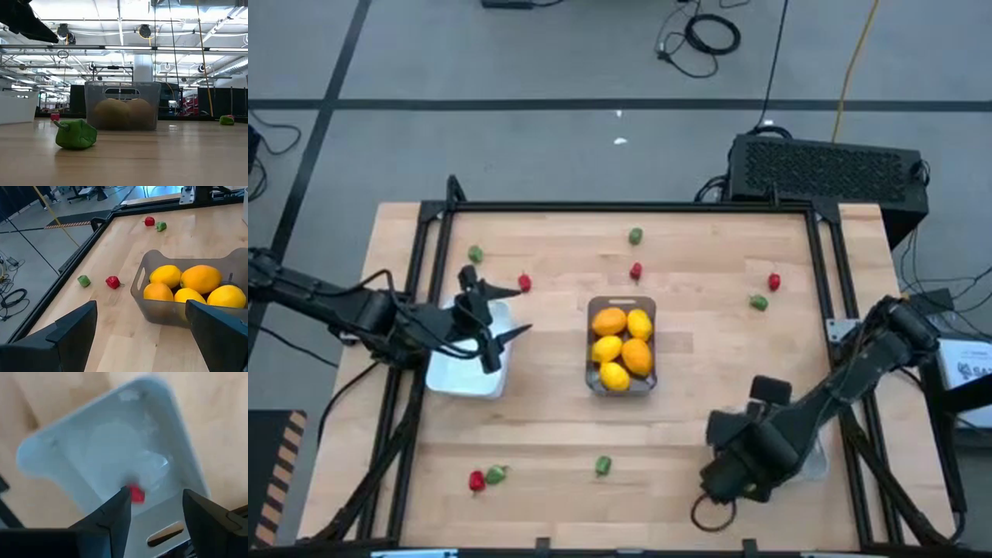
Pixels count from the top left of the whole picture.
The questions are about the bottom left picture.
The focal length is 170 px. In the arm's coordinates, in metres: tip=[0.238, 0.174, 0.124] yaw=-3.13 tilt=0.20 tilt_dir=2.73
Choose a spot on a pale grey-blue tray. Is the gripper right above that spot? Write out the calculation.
Pale grey-blue tray: pixel (106, 444)
Spot straight below the gripper: (134, 438)
Offset right in the image ≈ -0.037 m
Offset up in the image ≈ -0.007 m
Image right, in the arm's axes = (cos(yaw), sin(yaw)) = (cos(-3.13), sin(-3.13)) = (-1.000, -0.012)
Image up, in the arm's axes = (-sin(yaw), cos(yaw)) = (0.012, -1.000)
Move = offset right × image right + offset up × image up = -0.037 × (-1.000, -0.012) + (-0.007) × (0.012, -1.000) = (0.037, 0.007) m
Goal = tip + move = (0.238, 0.174) + (0.037, 0.007) = (0.275, 0.181) m
Length of the move = √(0.037² + 0.007²) = 0.038 m
Lined up (within 0.02 m)? 0.038 ≥ 0.02, so no
